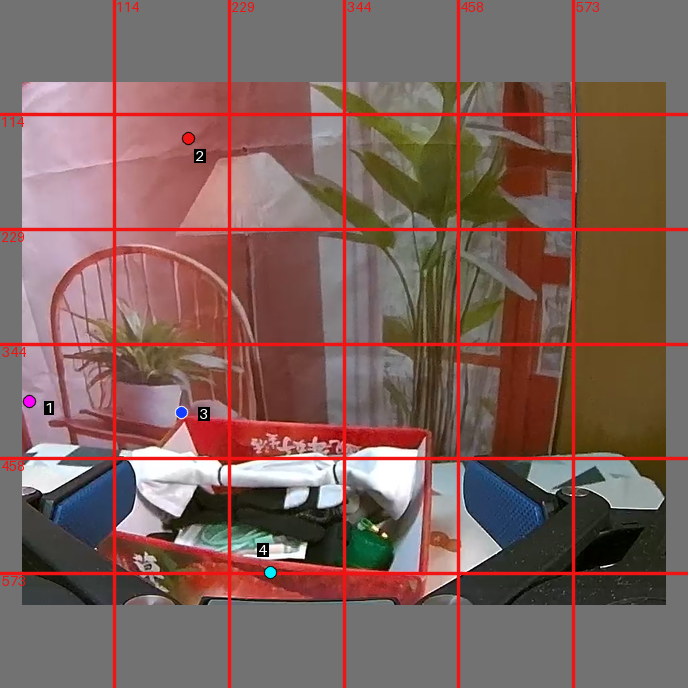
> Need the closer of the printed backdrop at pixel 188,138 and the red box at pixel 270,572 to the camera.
The red box.
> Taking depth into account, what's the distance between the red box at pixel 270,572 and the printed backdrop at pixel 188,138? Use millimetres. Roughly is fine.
Approx. 661 millimetres.
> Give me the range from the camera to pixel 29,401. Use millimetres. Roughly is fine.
Approx. 968 millimetres.
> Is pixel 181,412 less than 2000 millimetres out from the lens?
Yes.
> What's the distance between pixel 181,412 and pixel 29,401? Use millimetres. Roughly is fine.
Approx. 384 millimetres.
